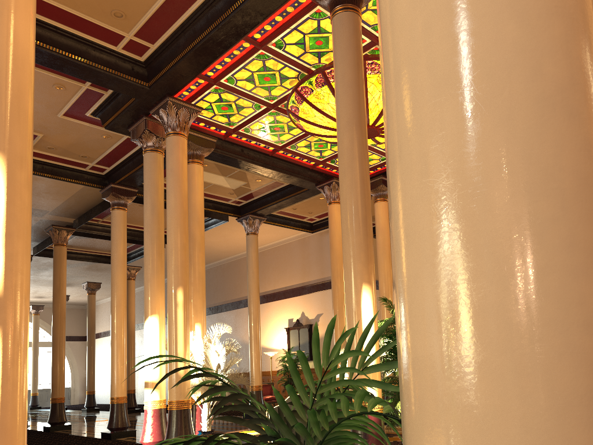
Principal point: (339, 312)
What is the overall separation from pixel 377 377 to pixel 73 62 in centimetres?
638

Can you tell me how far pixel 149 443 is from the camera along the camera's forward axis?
27.6 ft

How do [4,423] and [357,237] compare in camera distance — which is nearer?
[4,423]

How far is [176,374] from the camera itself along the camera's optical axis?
26.3 ft

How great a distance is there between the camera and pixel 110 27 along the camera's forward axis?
7.04 meters

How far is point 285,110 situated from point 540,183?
31.7 ft

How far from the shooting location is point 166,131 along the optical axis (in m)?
8.54

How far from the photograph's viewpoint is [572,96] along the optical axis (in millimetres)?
693

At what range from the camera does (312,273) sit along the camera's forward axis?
59.5 ft

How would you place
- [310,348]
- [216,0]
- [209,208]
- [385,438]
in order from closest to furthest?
[385,438] → [216,0] → [209,208] → [310,348]

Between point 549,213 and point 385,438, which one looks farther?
point 385,438

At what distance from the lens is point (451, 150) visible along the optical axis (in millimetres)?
708

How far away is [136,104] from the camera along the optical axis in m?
8.50

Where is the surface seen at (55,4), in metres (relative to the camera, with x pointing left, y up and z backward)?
(3.69, 3.99, -6.54)

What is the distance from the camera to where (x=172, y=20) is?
6989 millimetres

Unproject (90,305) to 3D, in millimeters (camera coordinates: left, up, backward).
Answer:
(11311, 304, -23131)

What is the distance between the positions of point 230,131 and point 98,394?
2560cm

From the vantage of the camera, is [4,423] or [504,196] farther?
[4,423]

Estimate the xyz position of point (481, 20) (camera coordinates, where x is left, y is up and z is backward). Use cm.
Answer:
(-20, 41, -70)

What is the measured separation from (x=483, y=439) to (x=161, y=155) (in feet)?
31.6

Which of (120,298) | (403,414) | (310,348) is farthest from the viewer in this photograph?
(310,348)

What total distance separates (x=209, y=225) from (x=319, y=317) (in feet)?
16.1

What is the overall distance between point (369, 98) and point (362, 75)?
9.45 ft
